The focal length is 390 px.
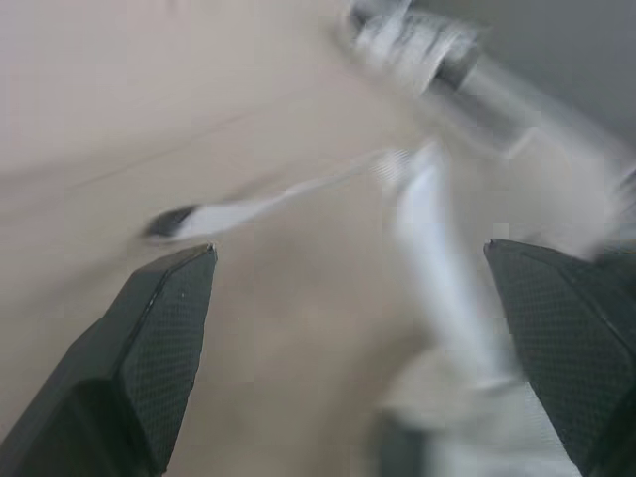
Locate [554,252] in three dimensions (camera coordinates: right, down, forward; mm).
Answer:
(50, 3, 82)

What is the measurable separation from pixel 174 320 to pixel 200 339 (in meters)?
0.017

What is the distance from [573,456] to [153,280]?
0.082 meters

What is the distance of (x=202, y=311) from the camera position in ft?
0.298

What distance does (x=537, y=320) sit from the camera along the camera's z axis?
0.261ft

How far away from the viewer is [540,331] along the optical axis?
0.078m

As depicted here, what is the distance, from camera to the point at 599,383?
0.205ft

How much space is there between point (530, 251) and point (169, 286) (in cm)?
7.6

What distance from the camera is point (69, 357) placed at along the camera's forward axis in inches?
2.35

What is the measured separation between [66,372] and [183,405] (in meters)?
0.025

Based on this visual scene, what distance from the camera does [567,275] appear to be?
0.071 m

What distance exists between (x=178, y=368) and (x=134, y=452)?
0.052 feet

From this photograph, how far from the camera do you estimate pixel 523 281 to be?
84mm

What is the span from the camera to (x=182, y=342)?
77mm

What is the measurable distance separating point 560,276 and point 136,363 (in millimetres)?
76

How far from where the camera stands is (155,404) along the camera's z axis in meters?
0.065

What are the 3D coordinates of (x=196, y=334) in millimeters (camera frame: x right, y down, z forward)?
(-28, 21, 86)

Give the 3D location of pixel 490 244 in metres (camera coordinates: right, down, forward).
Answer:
(0.045, 0.002, 0.103)
